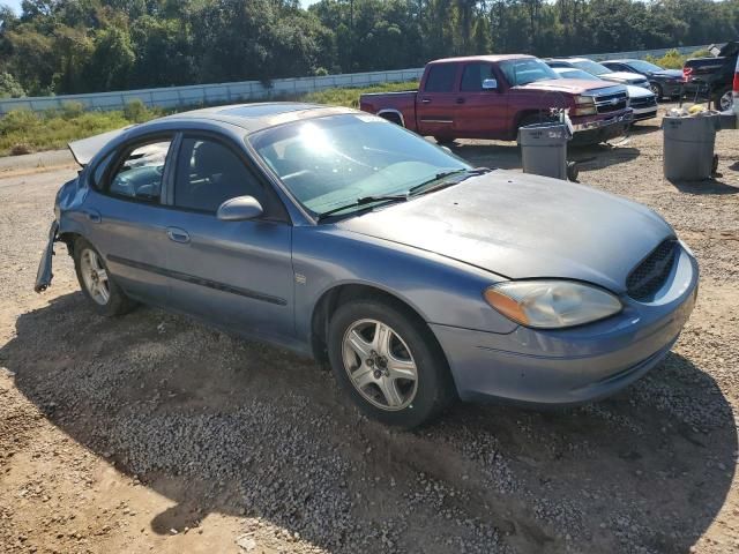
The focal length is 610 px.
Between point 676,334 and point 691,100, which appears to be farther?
point 691,100

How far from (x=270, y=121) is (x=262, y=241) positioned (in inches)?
34.7

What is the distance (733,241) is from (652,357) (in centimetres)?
325

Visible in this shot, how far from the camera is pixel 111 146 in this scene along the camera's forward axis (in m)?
4.67

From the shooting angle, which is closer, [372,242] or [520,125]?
[372,242]

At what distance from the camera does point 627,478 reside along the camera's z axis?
2680 millimetres

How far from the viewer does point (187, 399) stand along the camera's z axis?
12.2 ft

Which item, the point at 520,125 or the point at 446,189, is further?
the point at 520,125

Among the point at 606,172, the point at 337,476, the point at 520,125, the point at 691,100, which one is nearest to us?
the point at 337,476

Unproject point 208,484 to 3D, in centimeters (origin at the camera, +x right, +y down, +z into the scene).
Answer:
(-78, 101, 296)

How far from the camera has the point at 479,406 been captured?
10.8 feet

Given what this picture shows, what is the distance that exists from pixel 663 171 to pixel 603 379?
6.64 m

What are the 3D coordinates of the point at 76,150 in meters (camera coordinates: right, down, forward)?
(-2.86, -1.24, 5.96)

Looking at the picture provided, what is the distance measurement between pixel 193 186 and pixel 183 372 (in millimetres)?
1228

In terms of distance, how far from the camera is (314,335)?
3.35 metres

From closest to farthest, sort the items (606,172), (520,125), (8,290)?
(8,290) < (606,172) < (520,125)

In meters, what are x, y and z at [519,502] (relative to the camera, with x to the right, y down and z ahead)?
(0.64, 0.97, 2.61)

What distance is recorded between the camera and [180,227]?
3850 millimetres

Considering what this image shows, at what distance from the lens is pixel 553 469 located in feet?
9.13

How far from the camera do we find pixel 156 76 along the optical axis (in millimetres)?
64312

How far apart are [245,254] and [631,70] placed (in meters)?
17.9

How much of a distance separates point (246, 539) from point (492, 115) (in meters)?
9.69

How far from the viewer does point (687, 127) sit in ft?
24.4
